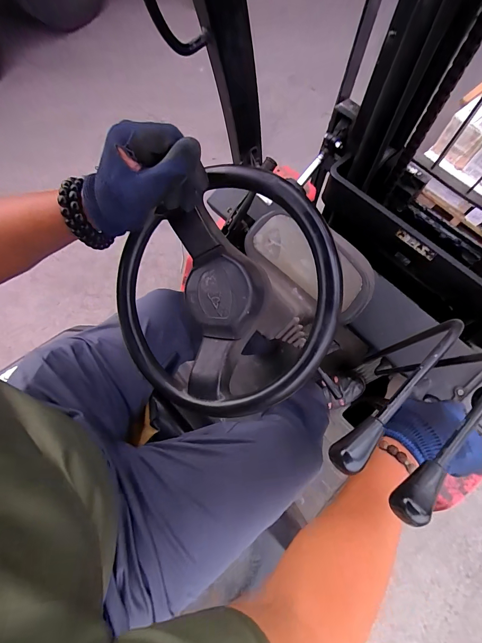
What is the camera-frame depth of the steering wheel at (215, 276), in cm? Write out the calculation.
Edges: (228, 164), (228, 418)
True size across the view ≈ 31.0 cm
Apparent size = 418 − 164 = 254 px
Focal length ≈ 310 px
Distance = focal length × true size / apparent size = 310 × 31.0 / 254 = 37.8 cm
